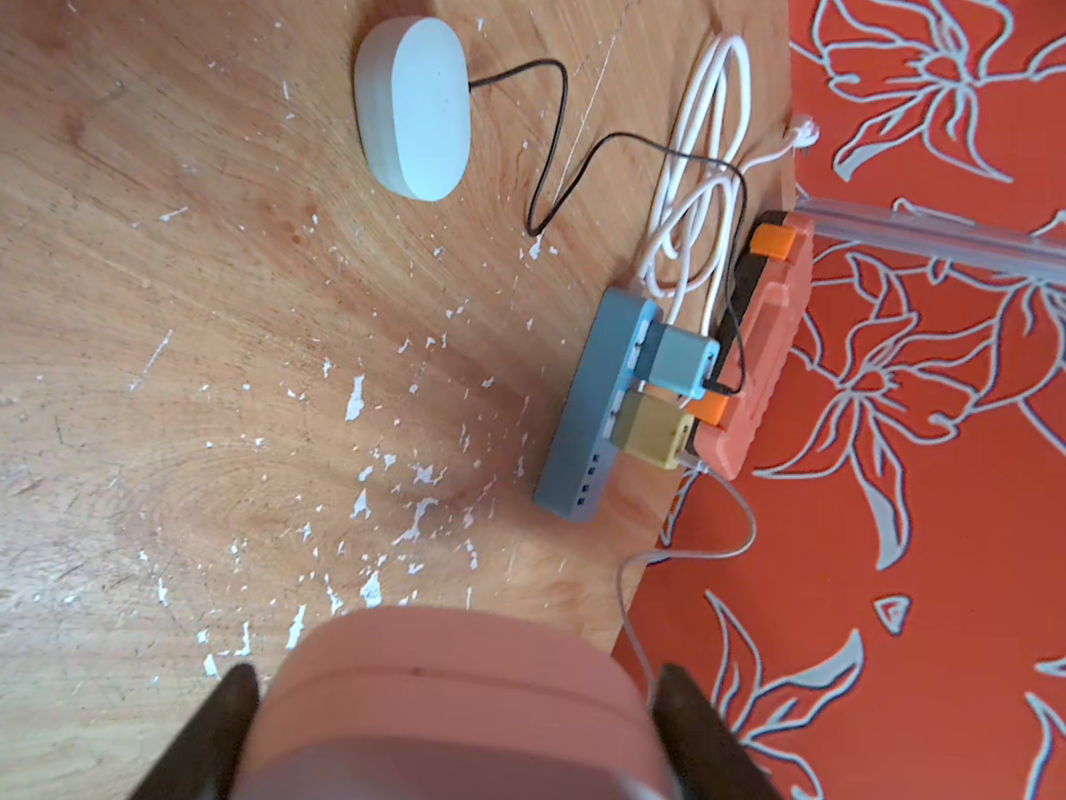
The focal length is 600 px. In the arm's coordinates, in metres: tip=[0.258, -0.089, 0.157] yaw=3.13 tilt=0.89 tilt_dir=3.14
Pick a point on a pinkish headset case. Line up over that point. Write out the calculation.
Pinkish headset case: pixel (451, 766)
Spot straight below the gripper: (75, 396)
Offset right in the image ≈ -0.017 m, after correcting for the viewing angle (in raw pixels, the point is right of the landing spot)
Offset up in the image ≈ 0.021 m, after correcting for the viewing angle (in raw pixels, the point is below the landing spot)
Image right, in the arm's axes = (cos(yaw), sin(yaw)) = (cos(3.13), sin(3.13)) = (-1.000, 0.012)
Image up, in the arm's axes = (-sin(yaw), cos(yaw)) = (-0.012, -1.000)
Move = offset right · image right + offset up · image up = -0.017 · (-1.000, 0.012) + 0.021 · (-0.012, -1.000) = (0.017, -0.021) m
Target = tip + move = (0.258, -0.089) + (0.017, -0.021) = (0.275, -0.110) m
Length of the move = √(0.017² + (-0.021)²) = 0.027 m
Lined up before moving (within 0.02 m)? 0.027 ≥ 0.02, so no
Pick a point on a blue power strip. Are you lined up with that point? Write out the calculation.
Blue power strip: pixel (593, 411)
Spot straight below the gripper: (75, 396)
Offset right in the image ≈ 0.294 m
Offset up in the image ≈ -0.135 m
Image right, in the arm's axes = (cos(yaw), sin(yaw)) = (cos(3.13), sin(3.13)) = (-1.000, 0.012)
Image up, in the arm's axes = (-sin(yaw), cos(yaw)) = (-0.012, -1.000)
Move = offset right · image right + offset up · image up = 0.294 · (-1.000, 0.012) + (-0.135) · (-0.012, -1.000) = (-0.292, 0.139) m
Target = tip + move = (0.258, -0.089) + (-0.292, 0.139) = (-0.034, 0.050) m
Length of the move = √((-0.292)² + 0.139²) = 0.323 m
Lined up (within 0.02 m)? 0.323 ≥ 0.02, so no
